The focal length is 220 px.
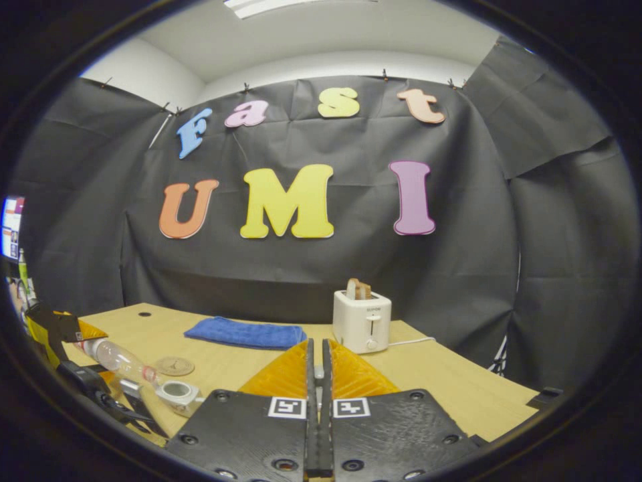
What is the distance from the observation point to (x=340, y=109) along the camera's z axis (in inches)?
34.71

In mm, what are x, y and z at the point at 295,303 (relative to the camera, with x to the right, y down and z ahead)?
(-93, 256, 744)

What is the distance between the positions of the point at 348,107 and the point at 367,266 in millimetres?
870

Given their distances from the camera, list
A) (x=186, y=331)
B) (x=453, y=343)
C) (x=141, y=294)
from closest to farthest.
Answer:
(x=186, y=331), (x=453, y=343), (x=141, y=294)

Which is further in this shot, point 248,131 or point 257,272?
point 248,131

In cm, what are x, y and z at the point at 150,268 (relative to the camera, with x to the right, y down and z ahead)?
(-82.0, 14.3, 78.9)

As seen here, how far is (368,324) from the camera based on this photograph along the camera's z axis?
19.02 inches

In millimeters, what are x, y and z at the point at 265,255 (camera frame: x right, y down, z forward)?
(-206, 60, 774)

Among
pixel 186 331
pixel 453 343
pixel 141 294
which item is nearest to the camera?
pixel 186 331

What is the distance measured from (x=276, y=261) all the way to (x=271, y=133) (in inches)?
26.98

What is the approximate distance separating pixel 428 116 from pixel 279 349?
3.928 ft

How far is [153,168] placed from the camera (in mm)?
931

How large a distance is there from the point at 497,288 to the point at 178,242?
52.32 inches

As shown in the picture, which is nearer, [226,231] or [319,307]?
[319,307]

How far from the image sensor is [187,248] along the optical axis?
0.803 m

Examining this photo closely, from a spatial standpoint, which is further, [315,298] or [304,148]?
[304,148]

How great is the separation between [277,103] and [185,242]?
3.127ft

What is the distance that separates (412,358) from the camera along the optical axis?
430mm

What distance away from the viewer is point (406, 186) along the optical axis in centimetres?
71.4

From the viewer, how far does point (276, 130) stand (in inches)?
35.43

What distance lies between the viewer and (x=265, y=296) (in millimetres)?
749

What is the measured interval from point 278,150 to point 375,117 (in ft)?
1.608

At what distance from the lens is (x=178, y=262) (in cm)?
78.8
